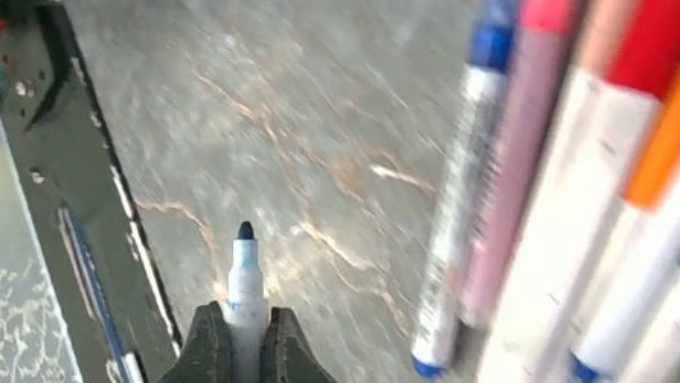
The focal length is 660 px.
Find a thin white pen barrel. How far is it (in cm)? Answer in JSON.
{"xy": [485, 83], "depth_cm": 17.1}
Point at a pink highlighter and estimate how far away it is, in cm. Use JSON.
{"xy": [513, 153], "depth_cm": 16.9}
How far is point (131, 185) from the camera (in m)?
0.34
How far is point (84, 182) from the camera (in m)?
0.38
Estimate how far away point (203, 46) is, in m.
0.28
